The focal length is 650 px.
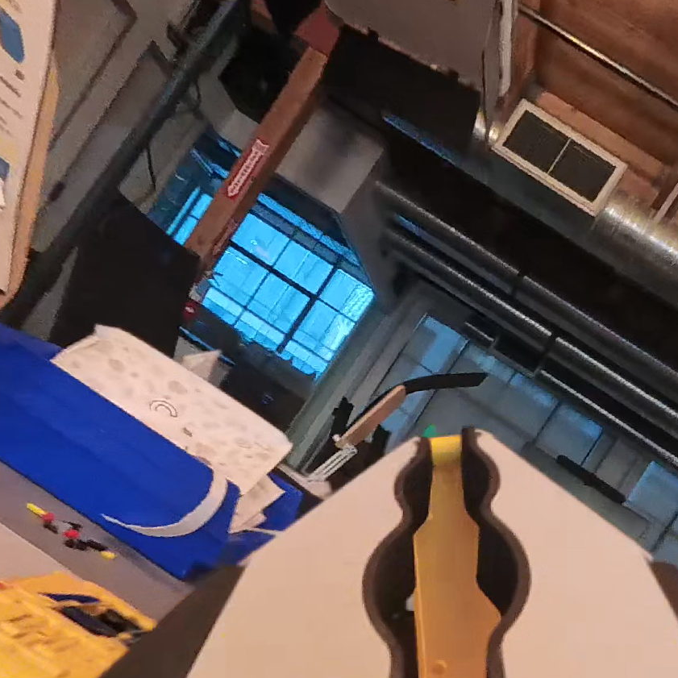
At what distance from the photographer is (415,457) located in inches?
4.70

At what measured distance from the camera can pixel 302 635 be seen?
3.07 inches

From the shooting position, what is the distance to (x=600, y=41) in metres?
3.924

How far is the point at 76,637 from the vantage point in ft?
0.878

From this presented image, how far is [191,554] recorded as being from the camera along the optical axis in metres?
0.582

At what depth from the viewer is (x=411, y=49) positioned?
0.972m
